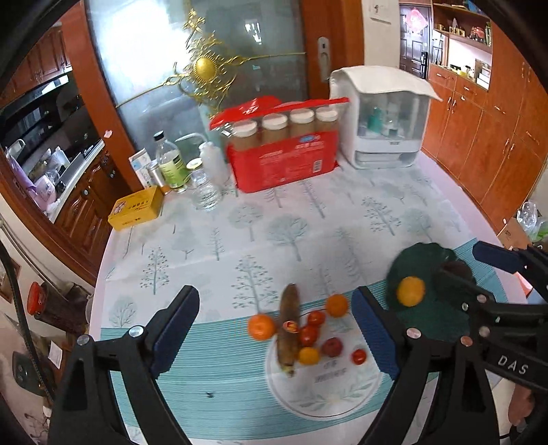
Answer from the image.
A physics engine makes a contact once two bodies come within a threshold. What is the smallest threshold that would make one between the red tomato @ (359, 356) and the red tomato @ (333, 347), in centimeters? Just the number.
1.9
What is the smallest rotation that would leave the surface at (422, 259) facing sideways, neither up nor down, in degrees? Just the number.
68
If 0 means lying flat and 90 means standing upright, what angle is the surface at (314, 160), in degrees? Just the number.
83
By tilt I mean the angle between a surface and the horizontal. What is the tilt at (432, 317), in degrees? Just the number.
0
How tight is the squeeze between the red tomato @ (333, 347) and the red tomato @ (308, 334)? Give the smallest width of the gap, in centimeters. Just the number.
1.4
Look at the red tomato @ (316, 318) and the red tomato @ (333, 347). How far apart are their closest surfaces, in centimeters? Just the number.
3.0
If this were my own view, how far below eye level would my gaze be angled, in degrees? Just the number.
49
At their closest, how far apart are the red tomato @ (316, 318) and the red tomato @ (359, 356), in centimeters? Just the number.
7.4
